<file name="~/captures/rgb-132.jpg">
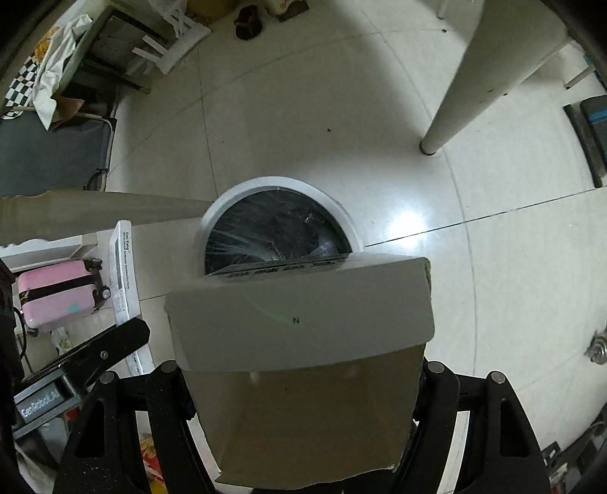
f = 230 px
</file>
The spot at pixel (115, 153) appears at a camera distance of 69.7 centimetres.
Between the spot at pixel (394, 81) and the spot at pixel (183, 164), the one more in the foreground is the spot at pixel (394, 81).
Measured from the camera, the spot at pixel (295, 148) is 50.2 centimetres away.
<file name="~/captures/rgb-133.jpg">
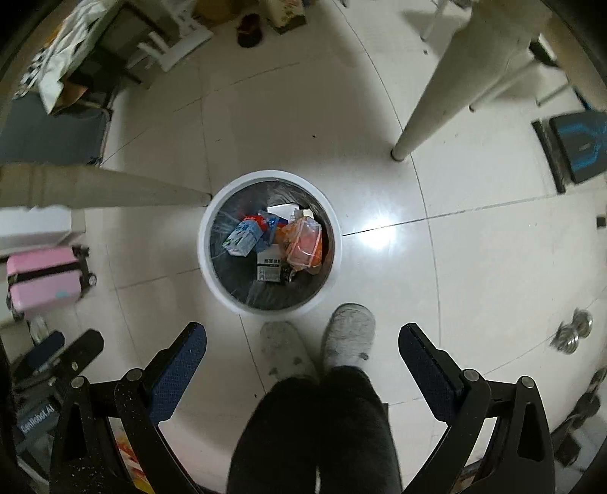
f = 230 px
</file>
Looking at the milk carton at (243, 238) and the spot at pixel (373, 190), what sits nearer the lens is the milk carton at (243, 238).
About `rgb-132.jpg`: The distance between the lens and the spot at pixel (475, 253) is 41.7 centimetres.
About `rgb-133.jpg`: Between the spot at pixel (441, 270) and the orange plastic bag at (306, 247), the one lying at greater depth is the spot at pixel (441, 270).
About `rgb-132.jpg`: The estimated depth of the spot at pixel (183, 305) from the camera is 6.2 centimetres.
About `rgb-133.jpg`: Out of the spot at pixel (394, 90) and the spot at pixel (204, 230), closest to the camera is the spot at pixel (204, 230).
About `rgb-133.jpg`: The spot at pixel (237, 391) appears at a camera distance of 72.0 centimetres.
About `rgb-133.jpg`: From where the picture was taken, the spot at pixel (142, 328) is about 74.2 centimetres away.
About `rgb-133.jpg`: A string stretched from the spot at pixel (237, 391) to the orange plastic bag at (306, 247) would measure 61.3 centimetres.
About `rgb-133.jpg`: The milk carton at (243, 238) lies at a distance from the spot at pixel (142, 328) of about 66.9 centimetres.
